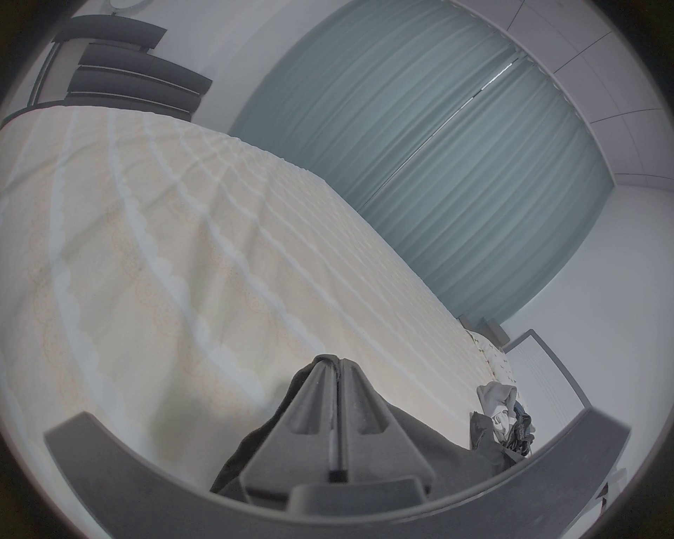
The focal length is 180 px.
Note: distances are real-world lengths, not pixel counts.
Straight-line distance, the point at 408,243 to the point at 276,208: 124.9 cm.
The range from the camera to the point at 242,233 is 20.8 cm.
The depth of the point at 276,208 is 33.0 cm.
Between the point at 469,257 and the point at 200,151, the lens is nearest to the point at 200,151.
